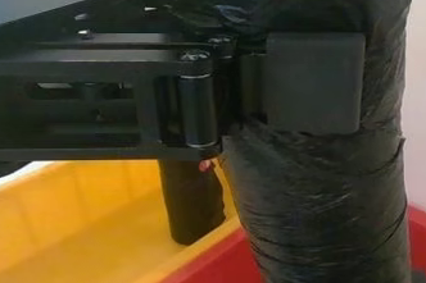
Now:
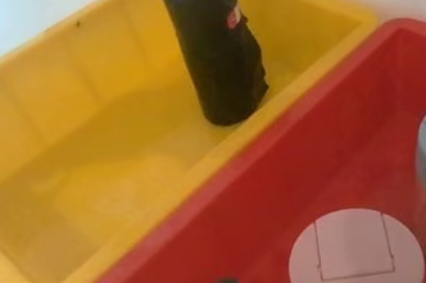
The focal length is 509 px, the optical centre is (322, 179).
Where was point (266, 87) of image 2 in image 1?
[223, 217]
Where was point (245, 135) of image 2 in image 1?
[201, 246]
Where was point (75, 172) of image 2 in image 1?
[57, 272]
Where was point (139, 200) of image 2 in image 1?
out of view
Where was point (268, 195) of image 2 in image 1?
out of view
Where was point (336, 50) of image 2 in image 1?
hidden
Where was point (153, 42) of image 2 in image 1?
[138, 176]
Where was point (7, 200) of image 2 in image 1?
out of view
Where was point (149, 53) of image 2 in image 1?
[134, 184]
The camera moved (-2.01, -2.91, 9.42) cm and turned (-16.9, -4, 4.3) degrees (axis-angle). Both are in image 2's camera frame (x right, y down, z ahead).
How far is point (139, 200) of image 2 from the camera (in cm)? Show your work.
Same point in image 1: out of view, so can't triangulate
Estimated depth ≈ 32.0 cm
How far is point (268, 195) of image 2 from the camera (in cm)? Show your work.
Same point in image 1: out of view, so can't triangulate
Estimated depth ≈ 26.3 cm
